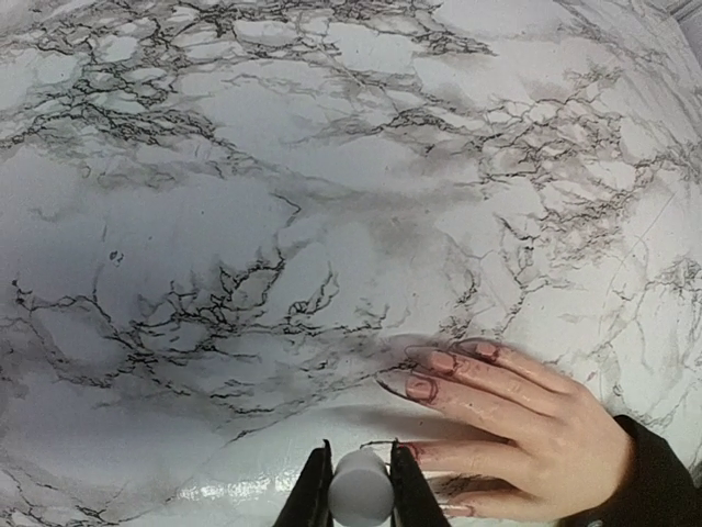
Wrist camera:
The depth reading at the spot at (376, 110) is 0.197 m.
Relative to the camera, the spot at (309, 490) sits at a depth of 0.070 m.
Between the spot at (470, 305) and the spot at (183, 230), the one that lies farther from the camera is the spot at (470, 305).
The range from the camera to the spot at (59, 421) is 0.131 m.
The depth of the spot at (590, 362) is 0.211 m.
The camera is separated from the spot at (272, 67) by 0.185 m.
